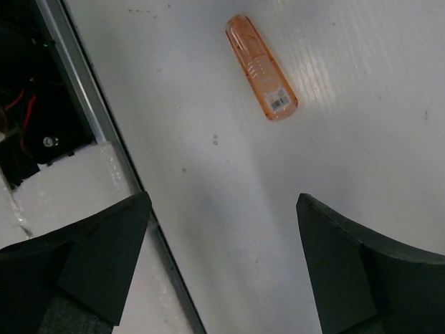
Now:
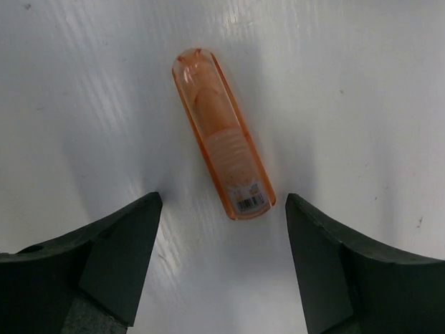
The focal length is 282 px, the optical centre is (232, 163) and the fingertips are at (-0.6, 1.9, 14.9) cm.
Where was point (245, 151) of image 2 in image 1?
[271, 69]
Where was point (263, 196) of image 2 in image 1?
[287, 97]
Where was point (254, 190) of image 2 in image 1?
[281, 93]
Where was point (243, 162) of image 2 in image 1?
[271, 75]
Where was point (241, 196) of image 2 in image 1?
[272, 98]
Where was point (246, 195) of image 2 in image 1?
[275, 97]
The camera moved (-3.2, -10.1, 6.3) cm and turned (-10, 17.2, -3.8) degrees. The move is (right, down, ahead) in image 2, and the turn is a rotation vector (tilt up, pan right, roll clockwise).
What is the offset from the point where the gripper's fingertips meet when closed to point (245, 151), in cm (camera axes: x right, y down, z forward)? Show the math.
Same point in image 1: (271, 69)
Lens distortion: small
Corrected for the turn = (271, 69) rotated by (10, -17.2, 3.8) degrees = (194, 10)
Shift in y = 10 - 151 = -141 px
Pixels from centre = 10 - 163 = -153 px
Depth = (focal length * move down - pixels from centre * move ahead) / shift = (282 * (-10.1) - (-153) * 6.3) / (-141) = (-2848.2 - (-963.9)) / (-141) = -1884.3 / (-141) = 13.4 cm
Right of the camera = (x - centre x) * depth / focal length = (245 - 232) * 13.4 / 282 = 0.6 cm
Down from the camera = (y - centre y) * depth / focal length = (151 - 163) * 13.4 / 282 = -0.6 cm
From the fingertips = (right, down, depth) - fingertips = (0.6, -0.6, 13.4) - (-0.6, 1.9, 14.9) = (1.2, -2.5, -1.5) cm
If I closed now, would that point be between the fingertips? no
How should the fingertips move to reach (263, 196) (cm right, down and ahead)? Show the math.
Same point in image 1: (287, 97)
Lens distortion: small
Corrected for the turn = (287, 97) rotated by (10, -17.2, 3.8) degrees = (208, 45)
Shift in y = 45 - 196 = -151 px
Pixels from centre = 45 - 163 = -118 px
Depth = (focal length * move down - pixels from centre * move ahead) / shift = (282 * (-10.1) - (-118) * 6.3) / (-151) = (-2848.2 - (-743.4)) / (-151) = -2104.8 / (-151) = 13.9 cm
Right of the camera = (x - centre x) * depth / focal length = (263 - 232) * 13.9 / 282 = 1.5 cm
Down from the camera = (y - centre y) * depth / focal length = (196 - 163) * 13.9 / 282 = 1.6 cm
From the fingertips = (right, down, depth) - fingertips = (1.5, 1.6, 13.9) - (-0.6, 1.9, 14.9) = (2.1, -0.3, -1.0) cm
If I closed now, would that point be between the fingertips? maybe
